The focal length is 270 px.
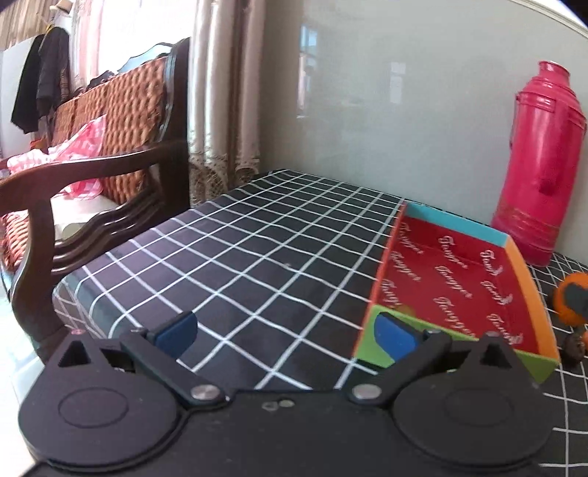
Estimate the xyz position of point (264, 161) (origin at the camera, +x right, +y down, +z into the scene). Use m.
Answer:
(-0.062, -0.230, 0.697)

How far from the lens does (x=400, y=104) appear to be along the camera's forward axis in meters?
0.472

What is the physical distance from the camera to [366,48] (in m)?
0.450

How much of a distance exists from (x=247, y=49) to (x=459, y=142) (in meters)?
0.499

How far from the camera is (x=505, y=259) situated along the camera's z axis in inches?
10.83

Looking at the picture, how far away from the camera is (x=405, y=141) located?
499 millimetres

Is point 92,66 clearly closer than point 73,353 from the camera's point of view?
No

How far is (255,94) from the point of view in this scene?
1.835 ft

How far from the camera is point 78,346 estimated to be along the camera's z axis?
2.72 inches

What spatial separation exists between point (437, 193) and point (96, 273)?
0.604 m

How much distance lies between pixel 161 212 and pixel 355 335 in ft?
2.107

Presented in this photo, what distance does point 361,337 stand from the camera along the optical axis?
0.178 metres

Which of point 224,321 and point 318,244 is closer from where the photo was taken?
point 224,321

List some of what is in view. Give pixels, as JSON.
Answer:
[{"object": "orange", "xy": [560, 297]}]

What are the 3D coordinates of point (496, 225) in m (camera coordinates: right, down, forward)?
(0.373, -0.041, 0.380)

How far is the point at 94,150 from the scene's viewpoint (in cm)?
78.3

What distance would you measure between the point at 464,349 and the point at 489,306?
233 millimetres

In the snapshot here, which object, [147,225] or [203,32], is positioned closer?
[203,32]
